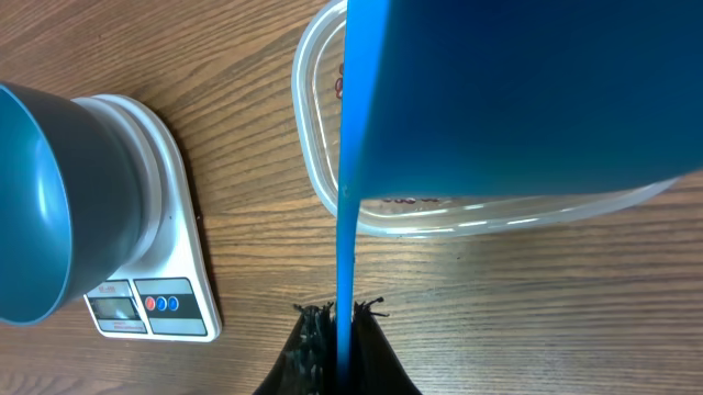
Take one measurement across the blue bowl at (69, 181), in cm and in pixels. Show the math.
True size ≈ 13.1 cm
Edge pixels: (70, 102), (70, 300)
Size in the image = 300 − 102 = 198 px
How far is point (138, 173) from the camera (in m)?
0.260
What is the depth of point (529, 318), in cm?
21.9
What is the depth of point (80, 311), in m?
0.384
